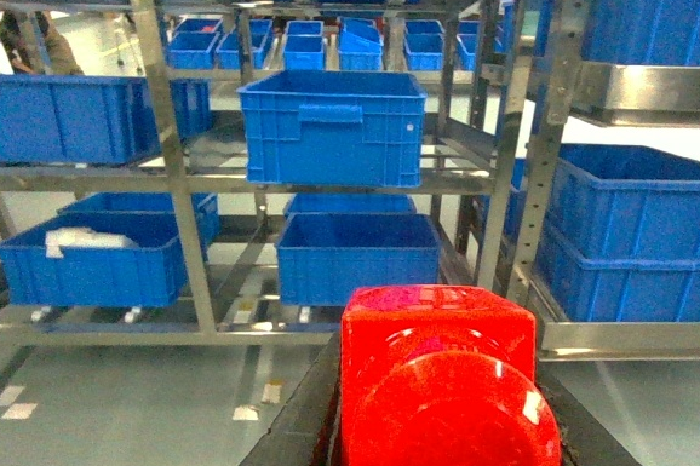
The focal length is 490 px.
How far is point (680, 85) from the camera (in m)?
0.798
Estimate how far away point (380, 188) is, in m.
0.898
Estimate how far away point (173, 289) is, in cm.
128.7
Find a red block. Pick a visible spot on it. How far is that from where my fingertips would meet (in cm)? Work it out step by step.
Where the fingertips would meet: at (418, 352), depth ≈ 10.1 cm
Red block: at (451, 438), depth ≈ 6.3 cm
Ahead = object depth − fingertip depth = 6.3 − 10.1 = -3.8 cm
Right of the fingertips ≈ 0.1 cm
Down from the fingertips ≈ 0.3 cm
Distance = √(ahead² + right² + down²) = √((-3.8)² + 0.1² + 0.3²) = 3.8 cm
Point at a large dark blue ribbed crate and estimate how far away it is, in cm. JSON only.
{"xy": [594, 289], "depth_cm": 104.8}
